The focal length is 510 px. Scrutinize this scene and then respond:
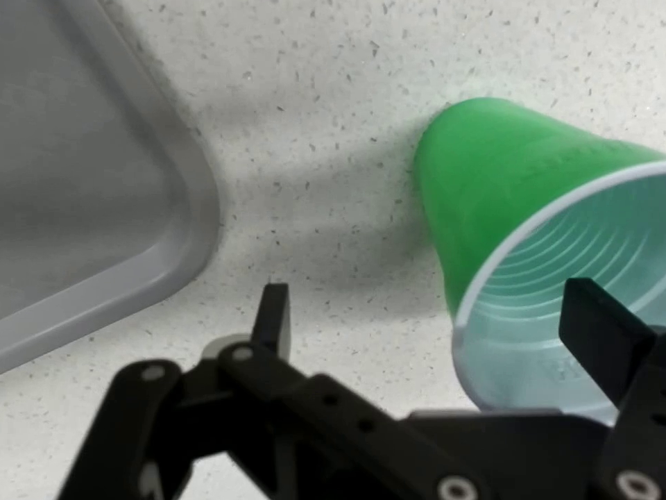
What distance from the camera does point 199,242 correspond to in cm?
22.7

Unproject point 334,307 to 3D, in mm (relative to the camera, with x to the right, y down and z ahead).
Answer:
(1, 31, 274)

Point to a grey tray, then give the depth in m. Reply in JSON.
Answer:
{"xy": [180, 194], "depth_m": 0.225}

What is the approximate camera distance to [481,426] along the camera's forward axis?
0.092m

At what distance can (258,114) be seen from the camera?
0.706 feet

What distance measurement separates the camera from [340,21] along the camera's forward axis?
0.654 ft

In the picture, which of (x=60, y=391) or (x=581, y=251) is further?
(x=60, y=391)

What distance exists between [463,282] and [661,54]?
16.7 centimetres

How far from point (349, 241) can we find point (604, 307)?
0.135m

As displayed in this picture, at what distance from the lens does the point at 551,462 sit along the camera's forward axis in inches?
3.28

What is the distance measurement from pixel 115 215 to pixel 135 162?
2.9 centimetres

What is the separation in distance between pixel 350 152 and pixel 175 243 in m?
0.091

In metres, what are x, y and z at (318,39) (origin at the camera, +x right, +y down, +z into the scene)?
(-0.006, -0.084, 0.202)

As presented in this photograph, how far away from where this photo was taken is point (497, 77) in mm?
217

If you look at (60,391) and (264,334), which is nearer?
(264,334)

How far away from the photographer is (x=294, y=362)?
0.957 ft

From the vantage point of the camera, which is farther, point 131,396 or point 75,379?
point 75,379

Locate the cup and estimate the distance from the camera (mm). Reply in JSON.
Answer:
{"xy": [485, 163], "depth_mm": 159}

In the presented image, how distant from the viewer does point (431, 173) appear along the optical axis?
191mm
